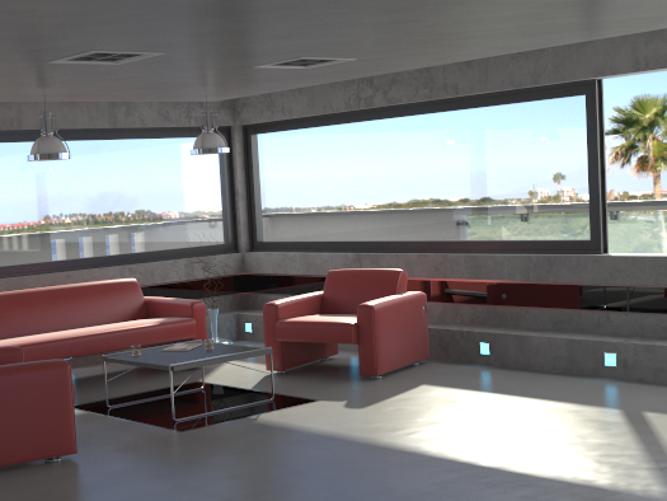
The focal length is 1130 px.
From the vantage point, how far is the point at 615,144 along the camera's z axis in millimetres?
25674

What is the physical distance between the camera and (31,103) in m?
11.3

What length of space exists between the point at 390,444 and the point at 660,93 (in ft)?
65.0

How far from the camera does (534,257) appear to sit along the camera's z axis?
1037 cm

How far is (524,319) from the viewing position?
10.5 m

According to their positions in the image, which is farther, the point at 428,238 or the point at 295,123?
the point at 295,123

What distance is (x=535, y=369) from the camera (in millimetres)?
9986

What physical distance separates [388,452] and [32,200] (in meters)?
5.81

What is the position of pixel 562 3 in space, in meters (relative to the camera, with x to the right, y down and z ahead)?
(1.26, -1.38, 6.52)

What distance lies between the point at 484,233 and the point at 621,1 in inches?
178

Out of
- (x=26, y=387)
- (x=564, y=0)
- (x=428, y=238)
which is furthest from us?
(x=428, y=238)

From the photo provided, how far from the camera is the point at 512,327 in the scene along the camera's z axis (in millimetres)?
10563

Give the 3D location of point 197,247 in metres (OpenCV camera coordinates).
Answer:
(-1.57, -0.04, 12.95)

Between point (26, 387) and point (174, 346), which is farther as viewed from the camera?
point (174, 346)

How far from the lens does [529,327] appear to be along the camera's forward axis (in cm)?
1047

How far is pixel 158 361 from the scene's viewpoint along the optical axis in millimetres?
8663

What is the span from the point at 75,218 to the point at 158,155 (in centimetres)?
130

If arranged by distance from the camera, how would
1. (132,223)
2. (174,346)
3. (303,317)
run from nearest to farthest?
(174,346)
(303,317)
(132,223)

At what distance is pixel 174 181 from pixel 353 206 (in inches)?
83.8

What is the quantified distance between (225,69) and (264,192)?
4.62m

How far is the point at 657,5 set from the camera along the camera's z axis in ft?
22.7

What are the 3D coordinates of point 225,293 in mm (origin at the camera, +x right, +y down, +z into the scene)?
(-1263, 498, 13118)

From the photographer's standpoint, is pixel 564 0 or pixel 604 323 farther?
pixel 604 323
